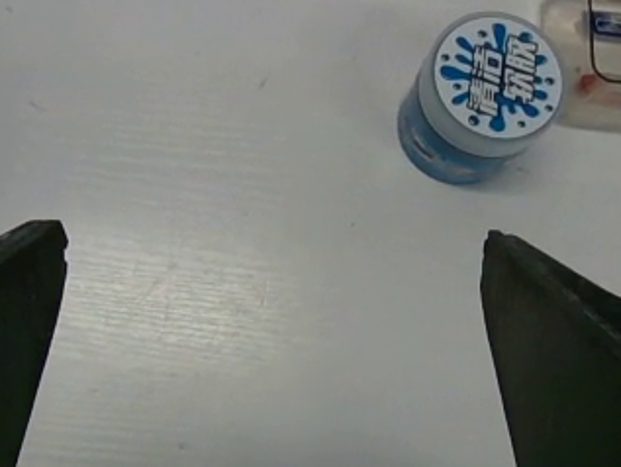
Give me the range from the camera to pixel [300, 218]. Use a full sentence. Pixel [300, 218] lies at roughly 0.387 m from the camera.
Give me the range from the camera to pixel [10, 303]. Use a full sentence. Pixel [10, 303] lies at roughly 0.124 m from the camera.
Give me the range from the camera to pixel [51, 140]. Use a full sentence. Pixel [51, 140] lies at roughly 0.383 m from the camera.
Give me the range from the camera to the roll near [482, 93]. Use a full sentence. The roll near [482, 93] lies at roughly 0.335 m from the camera.
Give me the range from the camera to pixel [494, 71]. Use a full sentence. Pixel [494, 71] lies at roughly 0.337 m from the camera.
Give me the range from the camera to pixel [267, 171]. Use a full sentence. Pixel [267, 171] lies at roughly 0.390 m from the camera.
